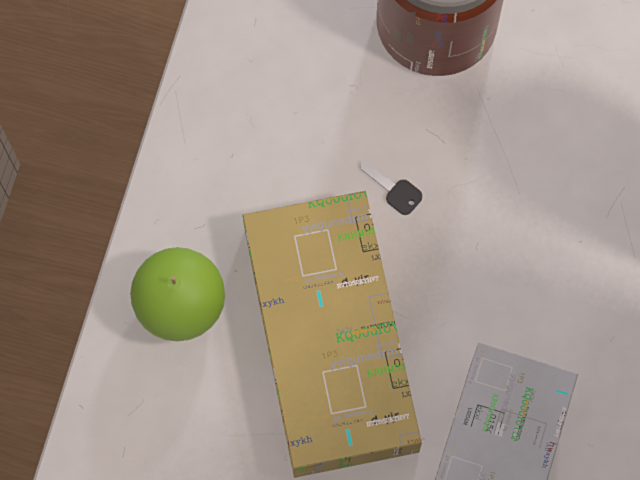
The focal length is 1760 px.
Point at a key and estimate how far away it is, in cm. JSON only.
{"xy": [396, 191], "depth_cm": 122.9}
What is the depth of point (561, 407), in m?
1.113
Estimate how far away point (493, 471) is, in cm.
110.1
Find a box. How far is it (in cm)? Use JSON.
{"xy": [331, 334], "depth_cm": 116.5}
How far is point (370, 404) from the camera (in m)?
1.151
